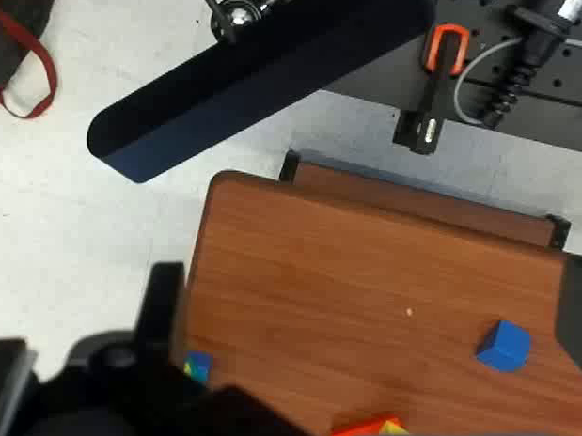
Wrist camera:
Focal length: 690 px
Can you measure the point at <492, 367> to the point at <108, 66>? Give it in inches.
Approx. 37.4 in.
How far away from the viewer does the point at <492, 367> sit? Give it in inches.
Approx. 23.7 in.
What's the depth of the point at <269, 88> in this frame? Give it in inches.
Approx. 13.1 in.
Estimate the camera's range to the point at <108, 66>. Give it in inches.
Approx. 50.5 in.
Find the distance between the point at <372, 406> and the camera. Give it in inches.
Approx. 24.1 in.
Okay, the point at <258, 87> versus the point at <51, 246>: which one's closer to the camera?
The point at <258, 87>.
